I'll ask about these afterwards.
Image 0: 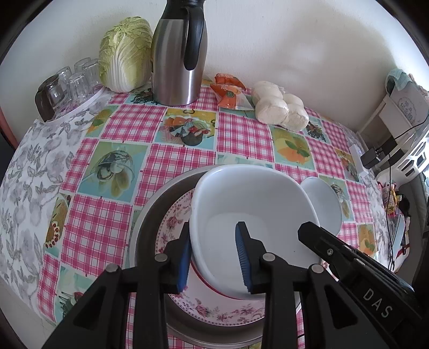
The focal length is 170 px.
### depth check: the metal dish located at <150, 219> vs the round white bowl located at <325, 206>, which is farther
The round white bowl

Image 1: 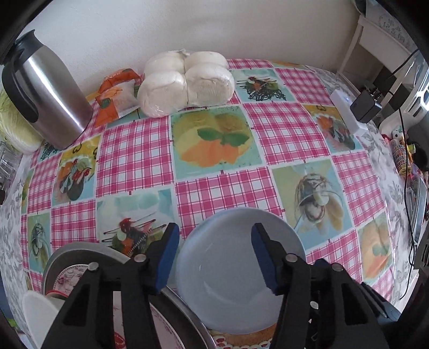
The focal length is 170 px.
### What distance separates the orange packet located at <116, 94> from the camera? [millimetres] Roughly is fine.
214 mm

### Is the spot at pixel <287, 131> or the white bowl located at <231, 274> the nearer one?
The white bowl located at <231, 274>

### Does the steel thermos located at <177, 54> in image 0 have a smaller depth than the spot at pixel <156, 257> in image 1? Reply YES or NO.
NO

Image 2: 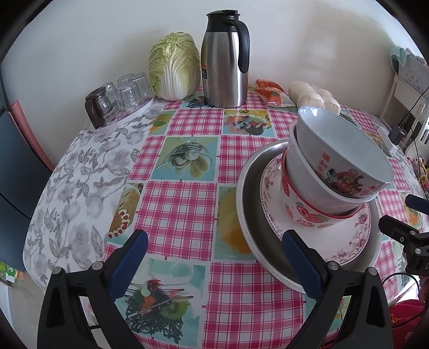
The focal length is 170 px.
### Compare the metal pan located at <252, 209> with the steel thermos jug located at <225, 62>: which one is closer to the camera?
The metal pan

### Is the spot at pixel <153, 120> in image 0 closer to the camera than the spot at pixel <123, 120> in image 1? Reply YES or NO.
NO

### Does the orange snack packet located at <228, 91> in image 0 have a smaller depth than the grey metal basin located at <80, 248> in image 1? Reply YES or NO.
NO

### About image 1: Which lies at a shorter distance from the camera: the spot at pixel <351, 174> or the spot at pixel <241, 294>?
The spot at pixel <241, 294>

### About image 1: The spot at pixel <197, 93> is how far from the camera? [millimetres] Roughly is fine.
215 mm

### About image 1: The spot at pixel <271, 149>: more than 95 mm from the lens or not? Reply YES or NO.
YES

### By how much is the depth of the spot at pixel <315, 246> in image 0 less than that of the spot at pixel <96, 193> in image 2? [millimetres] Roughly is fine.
168 mm

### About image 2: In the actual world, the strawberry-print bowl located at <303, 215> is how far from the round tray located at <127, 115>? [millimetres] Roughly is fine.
502 mm

